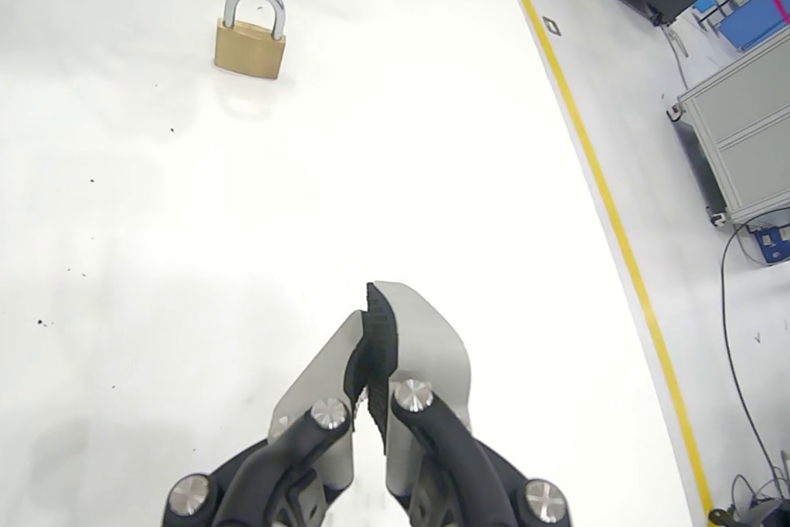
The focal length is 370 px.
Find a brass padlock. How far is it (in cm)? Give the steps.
Location: (252, 50)
Endpoints: (218, 21), (284, 35)
Apparent span = sqrt((284 - 218)^2 + (35 - 21)^2) = 67 px
Real span: about 4.5 cm
Depth = focal length * real span / apparent span = 370 * 4.5 / 67 = 24.9 cm
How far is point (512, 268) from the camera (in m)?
0.325
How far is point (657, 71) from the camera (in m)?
2.748
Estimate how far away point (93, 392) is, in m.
0.180
